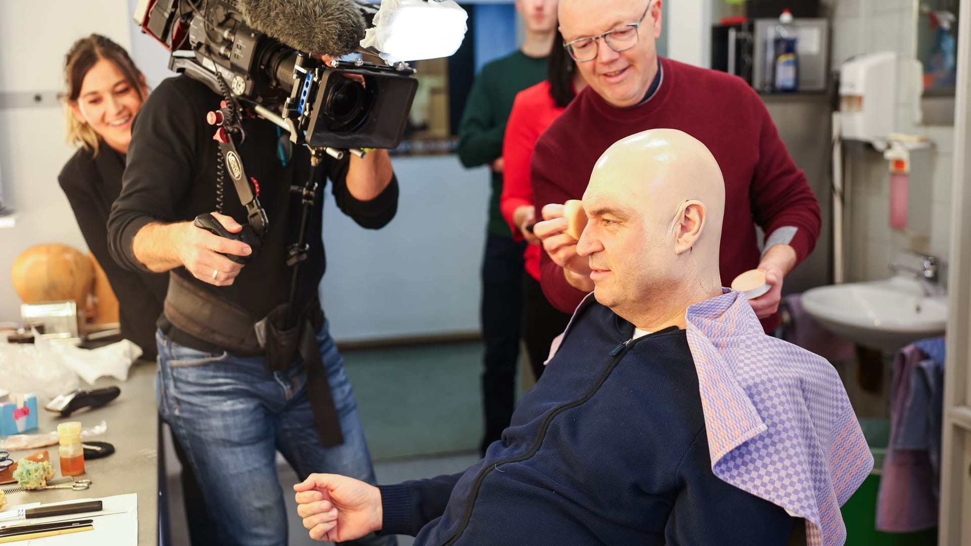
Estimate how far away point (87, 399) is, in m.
1.96
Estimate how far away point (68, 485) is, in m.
1.54
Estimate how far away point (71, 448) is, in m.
1.58
